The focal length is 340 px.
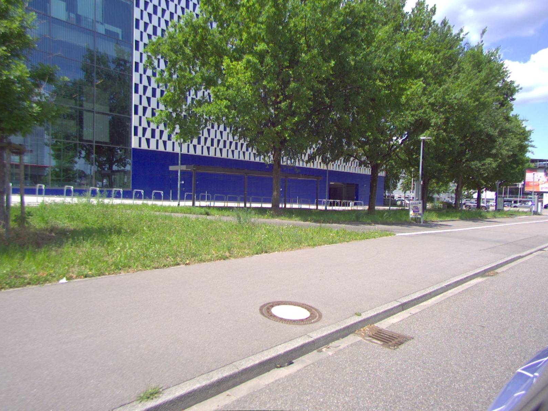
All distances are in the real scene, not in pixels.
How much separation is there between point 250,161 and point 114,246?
27469 mm

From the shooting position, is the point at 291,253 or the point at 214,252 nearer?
the point at 214,252

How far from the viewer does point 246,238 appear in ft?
27.9

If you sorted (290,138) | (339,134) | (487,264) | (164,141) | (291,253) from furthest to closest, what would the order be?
(164,141) → (339,134) → (290,138) → (487,264) → (291,253)

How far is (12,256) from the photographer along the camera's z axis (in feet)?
16.4

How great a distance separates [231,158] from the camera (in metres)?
31.7

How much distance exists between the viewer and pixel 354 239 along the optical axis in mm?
10334

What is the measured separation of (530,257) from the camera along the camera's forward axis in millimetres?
10186

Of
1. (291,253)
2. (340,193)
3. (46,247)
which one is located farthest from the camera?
(340,193)

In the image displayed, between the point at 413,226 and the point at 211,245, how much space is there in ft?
37.7

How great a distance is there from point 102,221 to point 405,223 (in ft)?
47.0

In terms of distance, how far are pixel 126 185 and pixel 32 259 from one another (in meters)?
21.2

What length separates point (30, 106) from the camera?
633 cm

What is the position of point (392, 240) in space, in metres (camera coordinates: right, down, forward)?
(3.60, 1.03, 10.65)

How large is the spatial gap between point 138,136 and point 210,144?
6.71 meters

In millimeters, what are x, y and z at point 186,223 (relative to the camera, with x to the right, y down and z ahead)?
(-2514, 506, 9664)

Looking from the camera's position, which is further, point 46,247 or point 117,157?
point 117,157

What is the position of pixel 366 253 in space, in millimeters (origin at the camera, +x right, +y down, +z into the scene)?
(2213, 1108, 8292)

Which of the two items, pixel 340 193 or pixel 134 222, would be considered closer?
pixel 134 222

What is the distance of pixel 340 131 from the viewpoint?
69.8ft

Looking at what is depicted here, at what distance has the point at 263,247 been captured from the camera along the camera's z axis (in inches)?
309

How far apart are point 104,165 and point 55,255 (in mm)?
34356

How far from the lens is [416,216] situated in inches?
790
